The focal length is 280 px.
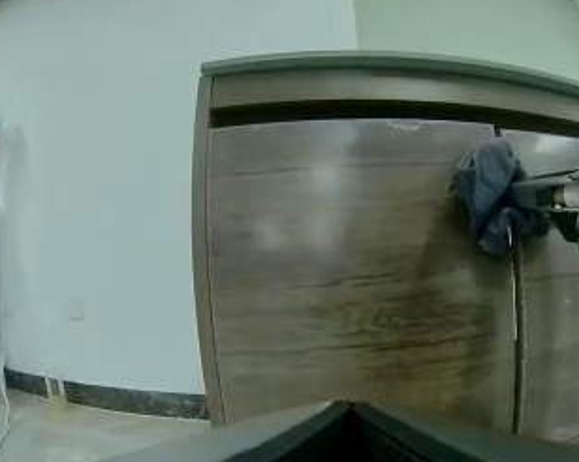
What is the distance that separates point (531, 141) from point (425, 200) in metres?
0.184

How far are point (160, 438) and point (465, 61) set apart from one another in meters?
1.106

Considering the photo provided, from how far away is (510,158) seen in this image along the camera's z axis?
255 millimetres

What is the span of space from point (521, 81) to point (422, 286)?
0.331 m

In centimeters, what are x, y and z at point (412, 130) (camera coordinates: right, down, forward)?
(14.3, -12.5, 31.3)

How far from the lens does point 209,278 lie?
31.5 centimetres

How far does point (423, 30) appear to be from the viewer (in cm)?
111.6

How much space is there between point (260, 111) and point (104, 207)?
0.866m

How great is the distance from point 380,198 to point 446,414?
27.2 cm

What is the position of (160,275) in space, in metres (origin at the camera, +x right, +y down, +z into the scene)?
(-0.413, 0.133, 0.881)

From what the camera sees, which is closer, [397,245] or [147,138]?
[397,245]

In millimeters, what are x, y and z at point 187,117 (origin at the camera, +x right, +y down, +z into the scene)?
(-358, -394, 961)

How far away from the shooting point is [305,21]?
0.975m

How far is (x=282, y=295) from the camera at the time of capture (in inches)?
11.87

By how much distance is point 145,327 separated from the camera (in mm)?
863

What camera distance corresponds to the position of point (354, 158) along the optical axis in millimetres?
315

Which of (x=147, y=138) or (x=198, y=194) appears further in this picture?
(x=147, y=138)

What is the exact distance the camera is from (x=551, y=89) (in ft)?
0.963

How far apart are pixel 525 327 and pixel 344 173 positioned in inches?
11.47

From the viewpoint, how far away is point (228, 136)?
33.5 centimetres
